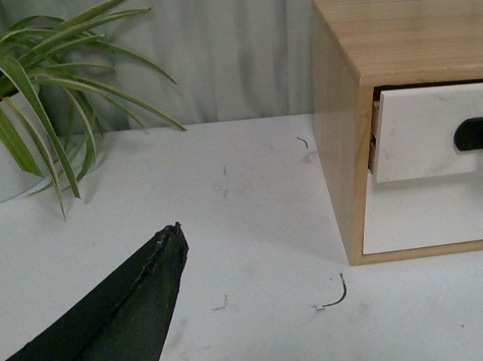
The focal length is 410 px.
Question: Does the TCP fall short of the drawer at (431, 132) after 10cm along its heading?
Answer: Yes

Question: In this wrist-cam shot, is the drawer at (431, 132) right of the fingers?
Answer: Yes

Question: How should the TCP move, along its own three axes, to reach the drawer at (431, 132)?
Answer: Right 9.3cm, down 8.5cm, forward 19.1cm

